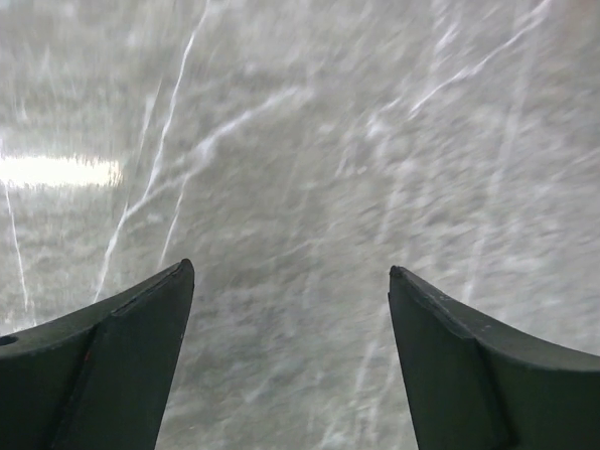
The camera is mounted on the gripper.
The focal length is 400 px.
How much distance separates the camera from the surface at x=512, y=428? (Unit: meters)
0.061 m

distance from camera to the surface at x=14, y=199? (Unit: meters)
0.218 m

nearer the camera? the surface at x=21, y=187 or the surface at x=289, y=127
The surface at x=21, y=187

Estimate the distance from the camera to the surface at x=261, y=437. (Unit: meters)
0.273 m

